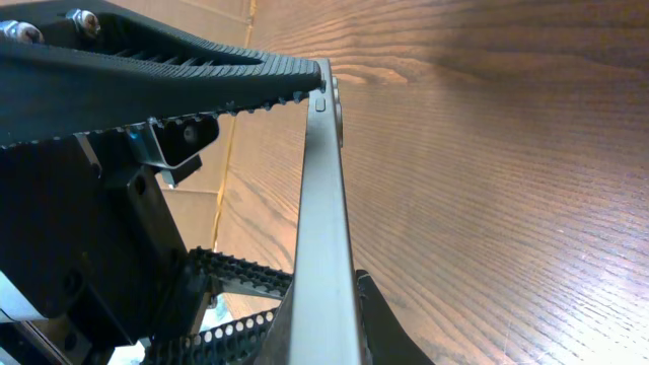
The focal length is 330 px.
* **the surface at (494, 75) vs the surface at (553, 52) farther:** surface at (494, 75)
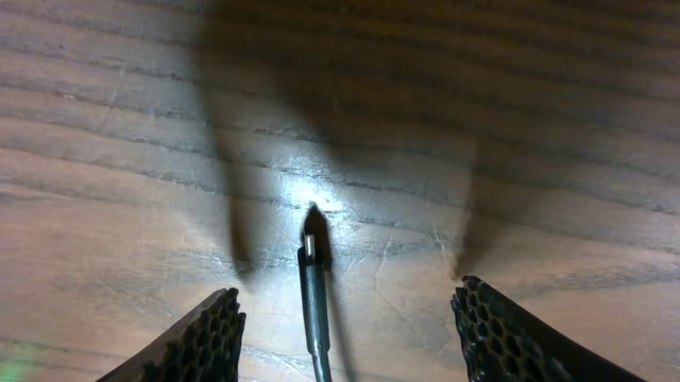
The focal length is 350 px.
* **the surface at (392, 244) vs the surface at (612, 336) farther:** surface at (612, 336)
